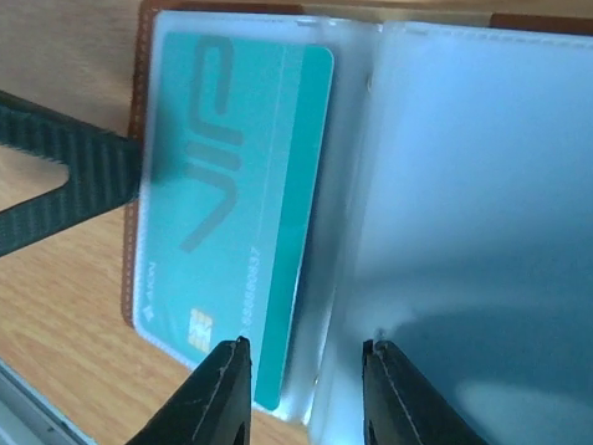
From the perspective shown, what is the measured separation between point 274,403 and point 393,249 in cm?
5.2

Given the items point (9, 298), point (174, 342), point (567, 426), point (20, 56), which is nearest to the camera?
point (567, 426)

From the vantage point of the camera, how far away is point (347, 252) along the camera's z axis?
10.4 cm

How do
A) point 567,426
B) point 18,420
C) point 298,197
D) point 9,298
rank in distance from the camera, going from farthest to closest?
point 18,420, point 9,298, point 298,197, point 567,426

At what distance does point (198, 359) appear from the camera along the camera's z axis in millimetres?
134

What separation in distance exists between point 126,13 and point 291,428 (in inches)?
5.22

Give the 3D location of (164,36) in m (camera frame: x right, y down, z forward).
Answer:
(-0.035, -0.049, 0.126)

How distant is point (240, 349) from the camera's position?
0.09 m

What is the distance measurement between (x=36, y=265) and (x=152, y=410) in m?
0.08

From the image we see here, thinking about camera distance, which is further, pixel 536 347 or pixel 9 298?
pixel 9 298

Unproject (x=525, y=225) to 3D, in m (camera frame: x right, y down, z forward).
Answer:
(0.037, 0.000, 0.077)

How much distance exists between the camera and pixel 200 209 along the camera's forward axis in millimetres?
126

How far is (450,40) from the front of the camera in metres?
0.08

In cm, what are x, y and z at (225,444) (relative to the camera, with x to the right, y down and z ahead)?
(-1.1, 3.5, 8.0)

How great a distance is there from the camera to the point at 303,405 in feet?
0.40

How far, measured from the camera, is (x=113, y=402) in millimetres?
186

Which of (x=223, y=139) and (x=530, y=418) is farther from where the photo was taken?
(x=223, y=139)

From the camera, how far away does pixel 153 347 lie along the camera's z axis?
16.6cm

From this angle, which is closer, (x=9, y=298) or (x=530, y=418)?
(x=530, y=418)

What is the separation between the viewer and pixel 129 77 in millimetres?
153

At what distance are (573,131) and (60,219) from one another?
0.355 ft

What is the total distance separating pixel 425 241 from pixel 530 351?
2.5cm
